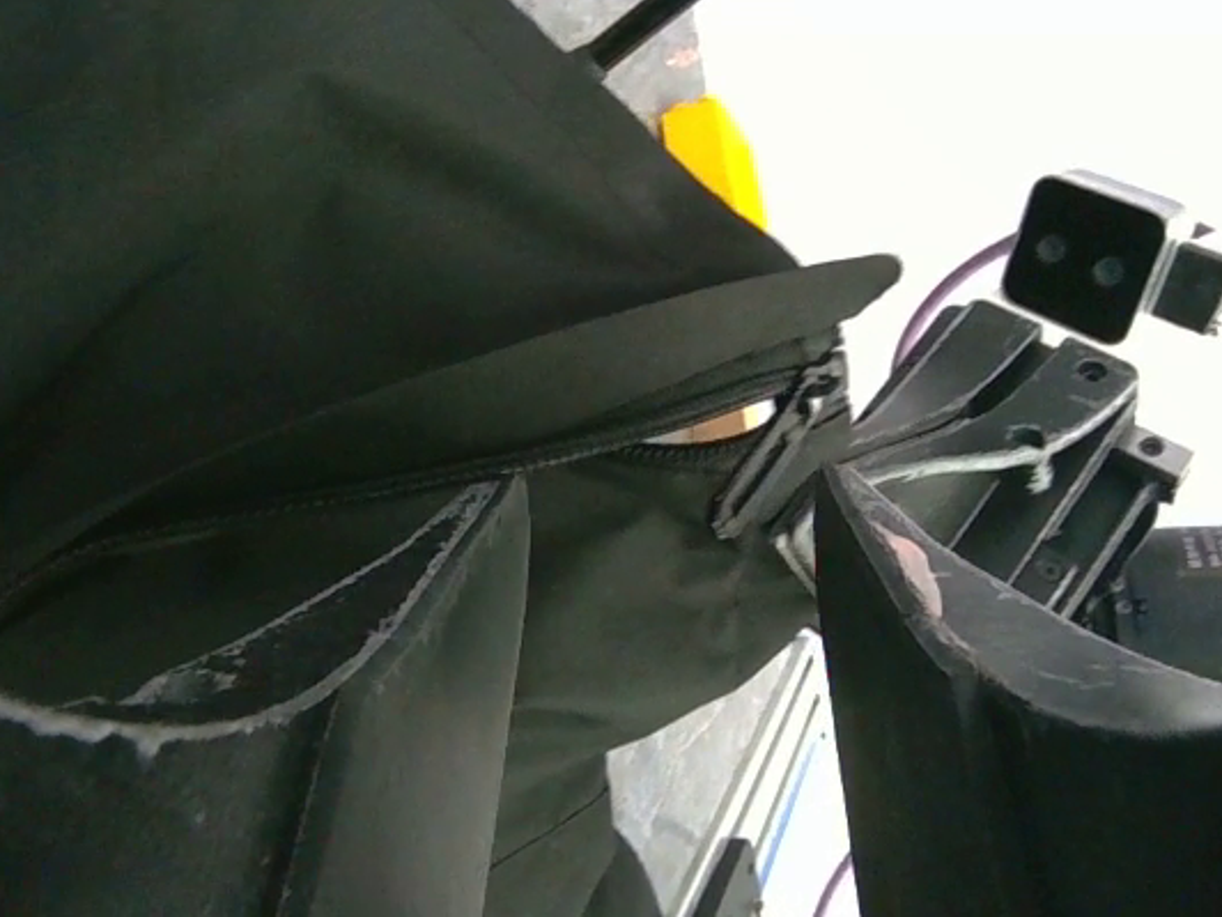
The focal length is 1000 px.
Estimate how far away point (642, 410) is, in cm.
16.7
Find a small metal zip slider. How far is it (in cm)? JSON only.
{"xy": [811, 401], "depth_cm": 17.4}
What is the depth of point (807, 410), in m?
0.175
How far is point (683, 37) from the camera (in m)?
0.574
